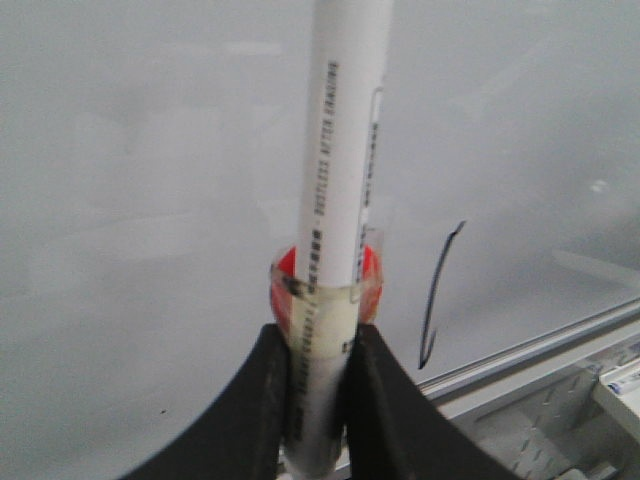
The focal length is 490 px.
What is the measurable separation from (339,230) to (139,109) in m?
0.10

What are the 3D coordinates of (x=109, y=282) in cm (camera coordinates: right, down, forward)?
(-8.2, 2.4, 19.2)

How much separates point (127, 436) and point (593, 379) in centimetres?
48.7

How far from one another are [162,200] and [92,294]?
46 mm

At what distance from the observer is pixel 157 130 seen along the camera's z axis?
173 millimetres

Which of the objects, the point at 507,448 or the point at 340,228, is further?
the point at 507,448

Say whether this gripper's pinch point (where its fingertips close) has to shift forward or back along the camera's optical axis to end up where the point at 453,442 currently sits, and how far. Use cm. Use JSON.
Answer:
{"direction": "back", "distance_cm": 4.5}

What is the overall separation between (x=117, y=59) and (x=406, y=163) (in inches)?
5.29

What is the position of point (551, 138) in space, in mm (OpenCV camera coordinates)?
(131, -46, 282)

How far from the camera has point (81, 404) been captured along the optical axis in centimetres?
21.6

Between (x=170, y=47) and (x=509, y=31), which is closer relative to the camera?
(x=170, y=47)

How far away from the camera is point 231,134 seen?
186 mm

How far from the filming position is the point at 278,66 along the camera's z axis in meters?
0.18

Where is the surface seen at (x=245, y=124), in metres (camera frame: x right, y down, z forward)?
(-0.028, -0.036, 0.187)

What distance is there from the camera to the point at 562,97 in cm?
26.9

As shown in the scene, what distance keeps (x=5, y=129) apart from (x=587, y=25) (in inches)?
10.30

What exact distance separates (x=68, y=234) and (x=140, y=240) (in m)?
0.03

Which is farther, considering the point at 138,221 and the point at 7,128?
the point at 138,221

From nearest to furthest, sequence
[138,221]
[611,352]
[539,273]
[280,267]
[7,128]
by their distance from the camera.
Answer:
1. [280,267]
2. [7,128]
3. [138,221]
4. [539,273]
5. [611,352]

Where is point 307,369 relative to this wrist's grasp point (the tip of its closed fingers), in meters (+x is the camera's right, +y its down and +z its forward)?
(-0.002, -0.001, -0.011)

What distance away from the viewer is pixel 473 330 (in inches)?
13.81

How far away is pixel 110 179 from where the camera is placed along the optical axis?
17.3cm

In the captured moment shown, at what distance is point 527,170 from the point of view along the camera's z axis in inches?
11.25

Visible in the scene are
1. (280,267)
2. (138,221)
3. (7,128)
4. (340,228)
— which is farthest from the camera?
(138,221)

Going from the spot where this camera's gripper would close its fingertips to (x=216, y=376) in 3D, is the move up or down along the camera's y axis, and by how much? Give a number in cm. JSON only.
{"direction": "down", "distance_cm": 4.5}

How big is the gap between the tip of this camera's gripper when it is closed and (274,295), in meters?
0.02

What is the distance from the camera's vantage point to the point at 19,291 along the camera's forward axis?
0.582 feet
